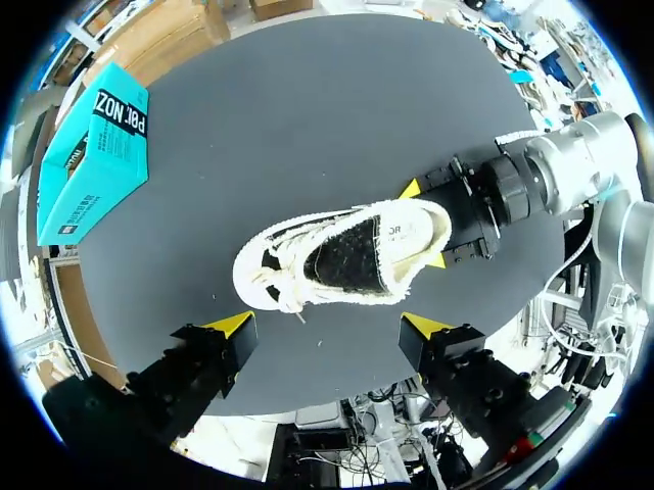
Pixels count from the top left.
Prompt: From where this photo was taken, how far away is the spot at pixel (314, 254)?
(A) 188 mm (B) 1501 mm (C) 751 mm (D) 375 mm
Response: (A)

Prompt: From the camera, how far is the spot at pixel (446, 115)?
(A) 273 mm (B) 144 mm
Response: (A)

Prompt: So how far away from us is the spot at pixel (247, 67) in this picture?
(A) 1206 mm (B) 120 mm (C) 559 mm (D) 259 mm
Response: (D)

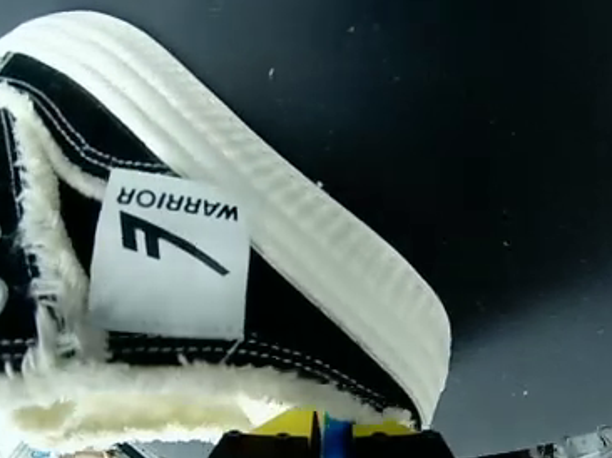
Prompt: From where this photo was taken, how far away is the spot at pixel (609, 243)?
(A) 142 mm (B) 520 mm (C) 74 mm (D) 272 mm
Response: (C)

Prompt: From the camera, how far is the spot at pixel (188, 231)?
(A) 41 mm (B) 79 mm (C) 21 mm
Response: (B)

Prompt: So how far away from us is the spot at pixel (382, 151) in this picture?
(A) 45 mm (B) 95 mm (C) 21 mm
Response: (B)

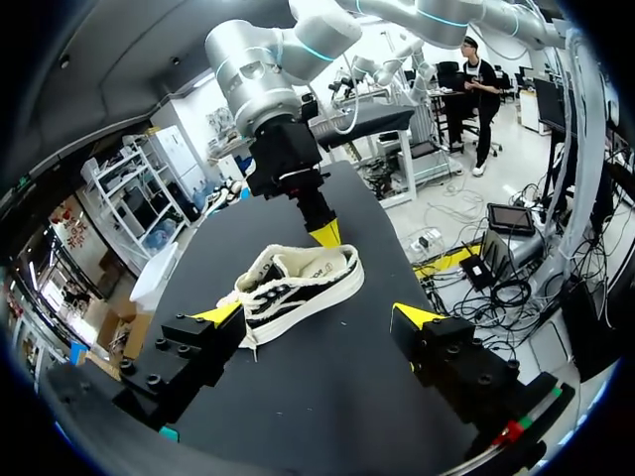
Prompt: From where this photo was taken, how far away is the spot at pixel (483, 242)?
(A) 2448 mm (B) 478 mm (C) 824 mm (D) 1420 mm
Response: (C)

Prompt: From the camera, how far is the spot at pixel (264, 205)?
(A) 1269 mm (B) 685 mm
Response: (B)

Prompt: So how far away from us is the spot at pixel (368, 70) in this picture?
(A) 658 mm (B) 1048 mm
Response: (B)

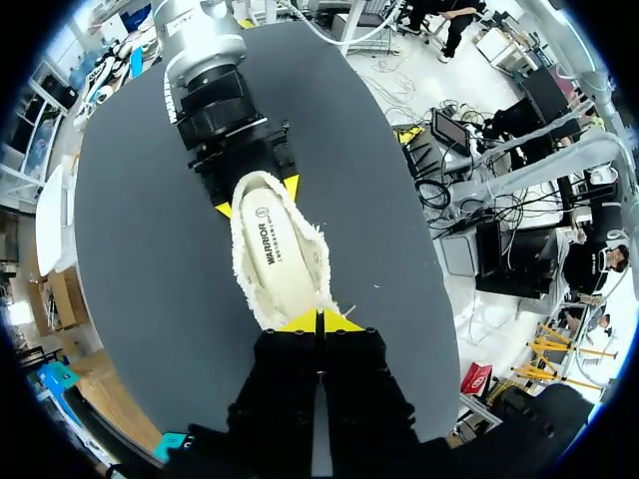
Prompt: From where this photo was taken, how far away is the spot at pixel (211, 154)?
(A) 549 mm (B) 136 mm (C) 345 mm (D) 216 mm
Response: (D)

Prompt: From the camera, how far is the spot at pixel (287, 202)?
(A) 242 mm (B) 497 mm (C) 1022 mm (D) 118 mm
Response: (A)

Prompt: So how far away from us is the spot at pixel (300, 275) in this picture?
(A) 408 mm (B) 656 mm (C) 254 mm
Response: (C)

